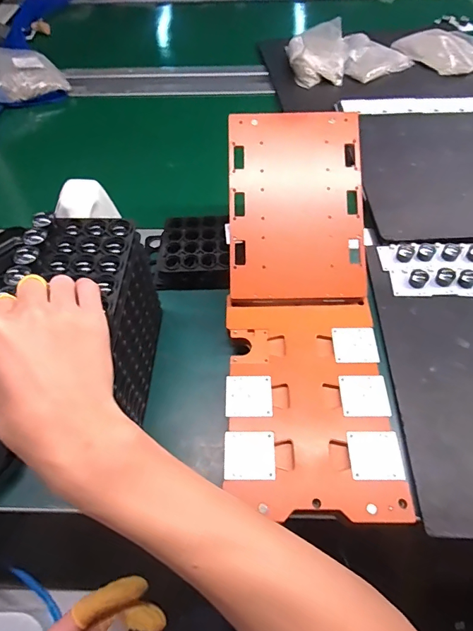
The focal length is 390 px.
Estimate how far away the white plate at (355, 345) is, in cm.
44.1
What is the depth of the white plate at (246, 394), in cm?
40.9
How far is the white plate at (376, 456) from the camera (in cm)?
37.5
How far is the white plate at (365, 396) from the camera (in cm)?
40.8
